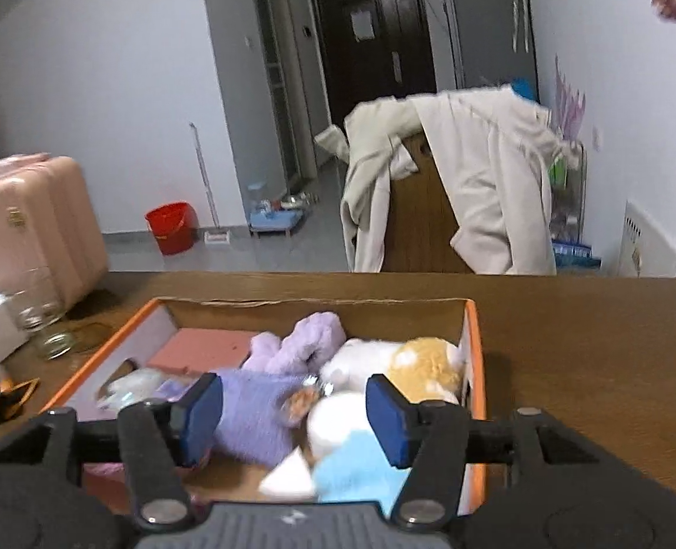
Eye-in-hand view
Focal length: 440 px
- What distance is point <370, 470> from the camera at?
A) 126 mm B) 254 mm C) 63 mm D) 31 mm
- B
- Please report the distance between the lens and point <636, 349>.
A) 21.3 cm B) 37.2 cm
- B
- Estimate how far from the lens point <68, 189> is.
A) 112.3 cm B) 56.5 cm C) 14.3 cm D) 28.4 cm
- B
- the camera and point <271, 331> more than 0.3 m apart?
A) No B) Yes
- B
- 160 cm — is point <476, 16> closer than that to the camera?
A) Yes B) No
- B
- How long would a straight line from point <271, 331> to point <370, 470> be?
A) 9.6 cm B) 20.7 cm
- B
